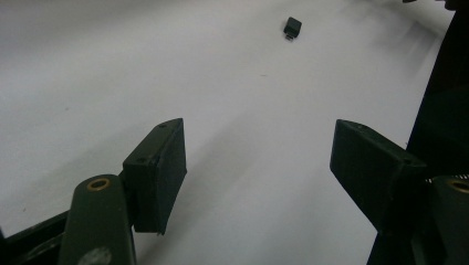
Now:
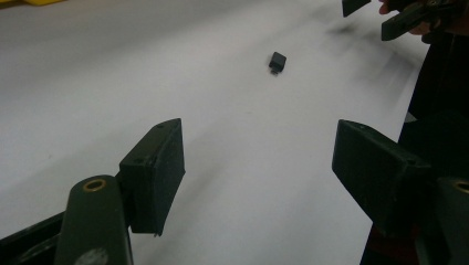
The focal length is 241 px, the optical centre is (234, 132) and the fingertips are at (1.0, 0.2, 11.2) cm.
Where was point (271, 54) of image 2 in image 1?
[286, 19]
